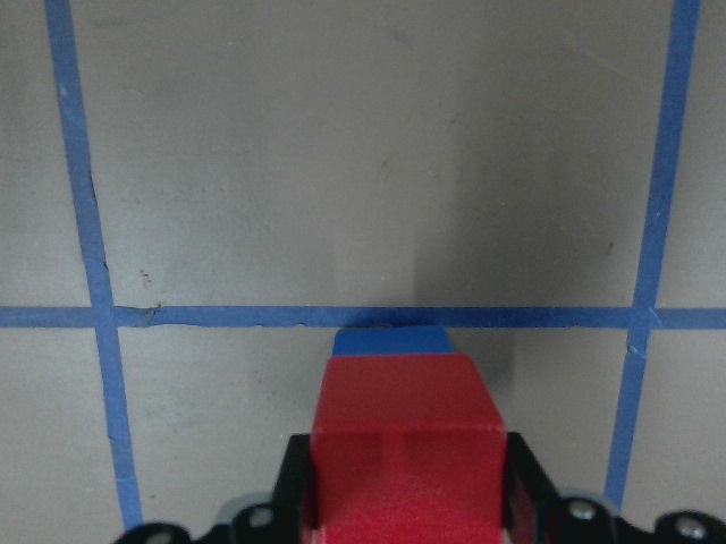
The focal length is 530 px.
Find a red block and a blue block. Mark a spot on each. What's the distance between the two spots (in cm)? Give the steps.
Red block: pixel (408, 436), depth ≈ 13.2 cm
Blue block: pixel (391, 340), depth ≈ 21.9 cm
Gap in the image plane ≈ 1.3 cm
Depth gap = 21.9 - 13.2 = 8.7 cm
Straight-line distance = sqrt(gap in the image plane^2 + depth gap^2) = sqrt(1.3^2 + 8.7^2) = 8.8 cm
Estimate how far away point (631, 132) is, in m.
0.210
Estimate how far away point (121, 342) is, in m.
0.237
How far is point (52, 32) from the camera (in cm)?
20.1
